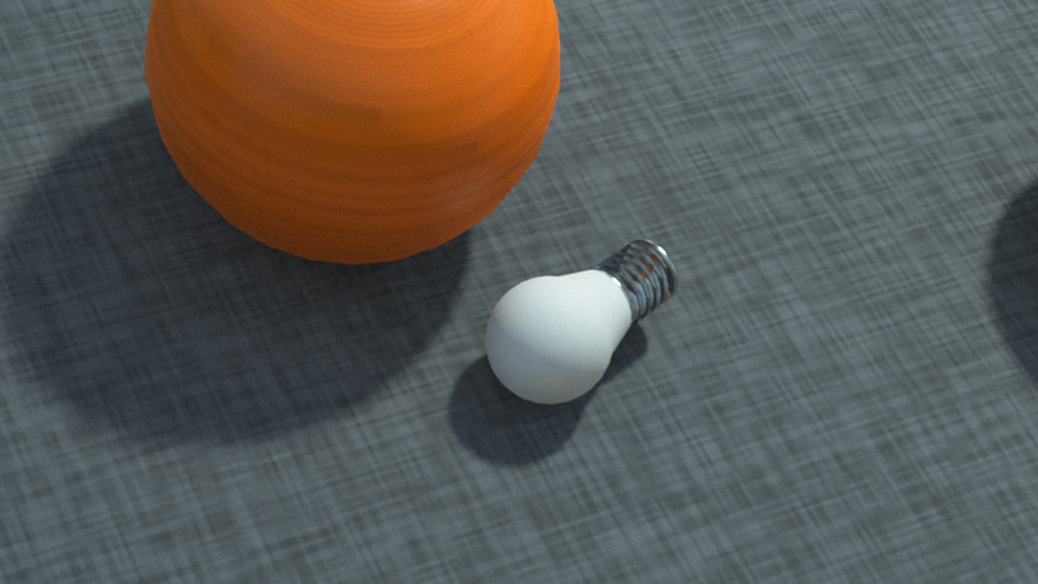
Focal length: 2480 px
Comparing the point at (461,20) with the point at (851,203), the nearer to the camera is the point at (461,20).
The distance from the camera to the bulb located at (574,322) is 46.2 centimetres.
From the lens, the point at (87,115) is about 50.3 centimetres away.
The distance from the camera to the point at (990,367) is 50.4 centimetres.
